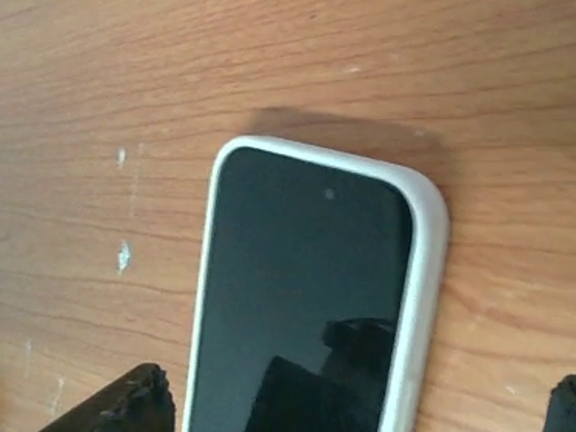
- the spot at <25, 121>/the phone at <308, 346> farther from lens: spot at <25, 121>
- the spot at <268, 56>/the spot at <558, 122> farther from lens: spot at <268, 56>
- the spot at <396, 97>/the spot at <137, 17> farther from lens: spot at <137, 17>
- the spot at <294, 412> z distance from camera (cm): 16.4
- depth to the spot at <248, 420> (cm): 17.7
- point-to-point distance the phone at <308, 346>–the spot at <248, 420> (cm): 3.4
